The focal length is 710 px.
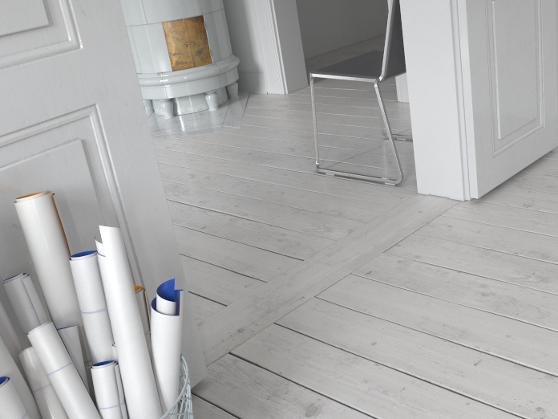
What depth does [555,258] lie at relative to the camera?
2156 millimetres

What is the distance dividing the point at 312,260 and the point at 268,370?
630 mm

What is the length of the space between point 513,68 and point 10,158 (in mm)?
1959

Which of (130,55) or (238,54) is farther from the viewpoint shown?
(238,54)

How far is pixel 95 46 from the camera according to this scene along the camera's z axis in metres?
1.47

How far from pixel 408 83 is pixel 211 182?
115 cm

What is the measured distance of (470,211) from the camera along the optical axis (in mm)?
2593

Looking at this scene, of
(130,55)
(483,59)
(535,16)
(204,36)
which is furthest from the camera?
(204,36)

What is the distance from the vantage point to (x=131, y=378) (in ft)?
4.14

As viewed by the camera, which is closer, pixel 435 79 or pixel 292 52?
pixel 435 79

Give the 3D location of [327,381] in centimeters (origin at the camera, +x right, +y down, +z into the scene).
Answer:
(12, 43, 176)

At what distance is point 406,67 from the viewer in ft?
8.74

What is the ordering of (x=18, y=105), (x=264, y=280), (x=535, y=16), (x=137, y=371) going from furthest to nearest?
(x=535, y=16)
(x=264, y=280)
(x=18, y=105)
(x=137, y=371)

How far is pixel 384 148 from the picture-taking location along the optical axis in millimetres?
3485

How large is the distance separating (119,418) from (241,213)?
5.64 ft

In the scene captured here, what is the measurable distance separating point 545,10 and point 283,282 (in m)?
1.54

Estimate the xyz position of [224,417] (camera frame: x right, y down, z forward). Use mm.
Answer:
(-130, 496, 1702)

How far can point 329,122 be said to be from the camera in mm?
4115

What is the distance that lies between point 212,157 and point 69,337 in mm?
2565

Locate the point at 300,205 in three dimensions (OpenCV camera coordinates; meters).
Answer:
(0.09, -0.02, 2.94)

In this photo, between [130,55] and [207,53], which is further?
[207,53]

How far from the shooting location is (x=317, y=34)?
20.6 feet

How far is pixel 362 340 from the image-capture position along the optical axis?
1.91 metres
